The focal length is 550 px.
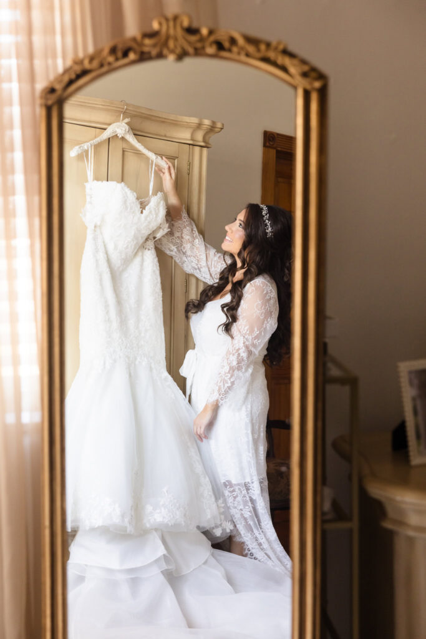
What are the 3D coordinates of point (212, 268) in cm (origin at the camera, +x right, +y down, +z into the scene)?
(0, -13, 137)

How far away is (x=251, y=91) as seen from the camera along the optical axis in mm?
1338

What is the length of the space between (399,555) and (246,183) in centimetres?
106

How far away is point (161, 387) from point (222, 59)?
0.79 meters

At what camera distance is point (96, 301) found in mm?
1374

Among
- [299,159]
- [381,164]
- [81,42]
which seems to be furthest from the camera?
[381,164]

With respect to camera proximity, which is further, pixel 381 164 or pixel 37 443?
pixel 381 164

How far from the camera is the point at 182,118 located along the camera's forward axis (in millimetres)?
1387

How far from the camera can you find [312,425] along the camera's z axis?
1.29 m

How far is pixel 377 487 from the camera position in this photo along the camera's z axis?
143cm

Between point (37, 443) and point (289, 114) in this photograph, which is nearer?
point (289, 114)

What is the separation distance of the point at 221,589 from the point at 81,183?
1.07 meters

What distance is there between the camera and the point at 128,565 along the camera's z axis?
1.38 m

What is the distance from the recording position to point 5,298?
1526 millimetres

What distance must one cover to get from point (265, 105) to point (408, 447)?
1.05 metres

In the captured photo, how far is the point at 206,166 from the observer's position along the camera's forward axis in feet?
4.51

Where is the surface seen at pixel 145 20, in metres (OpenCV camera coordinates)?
(-0.19, -0.86, 1.59)

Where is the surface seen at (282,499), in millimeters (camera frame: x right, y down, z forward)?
(174, 447, 1373)

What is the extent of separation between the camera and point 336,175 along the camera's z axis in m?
1.87

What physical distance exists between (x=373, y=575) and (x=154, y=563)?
699mm

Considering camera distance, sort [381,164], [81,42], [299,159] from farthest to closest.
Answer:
[381,164], [81,42], [299,159]

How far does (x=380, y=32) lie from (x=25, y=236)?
1382 mm

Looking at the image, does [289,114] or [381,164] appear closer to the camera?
[289,114]
